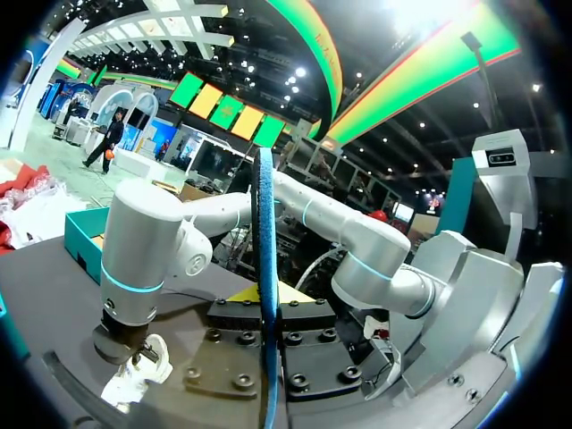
the depth at the point at (373,253)? Give it in metres.

The depth is 0.33m.

Given 4m, is the point at (408,185) nearer the camera than that? Answer yes or no.

no

Looking at this photo, what's the depth of the point at (401,165)? Give it in metres.

I'd estimate 6.43m.

Give me the depth of the point at (222,163). Give it in metres.

6.04m.

Along the camera's optical axis, how much farther is the point at (268,71) than the point at (326,69)? Give it in metres.

Around 1.30m deeper.

How far back from the lens is the point at (200,138)? Give it in metres.

The depth is 5.87m.

